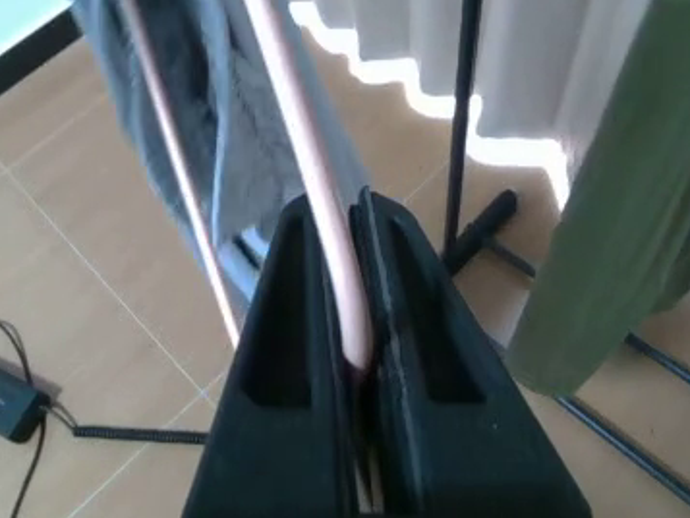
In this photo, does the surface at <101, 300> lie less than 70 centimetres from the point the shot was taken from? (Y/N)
N

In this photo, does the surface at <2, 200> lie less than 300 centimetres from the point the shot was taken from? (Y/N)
Y

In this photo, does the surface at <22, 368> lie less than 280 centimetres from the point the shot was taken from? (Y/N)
Y

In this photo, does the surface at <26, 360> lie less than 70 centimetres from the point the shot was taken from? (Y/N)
N

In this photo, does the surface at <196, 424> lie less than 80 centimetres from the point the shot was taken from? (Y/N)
N

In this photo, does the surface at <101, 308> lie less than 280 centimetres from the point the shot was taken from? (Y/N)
Y

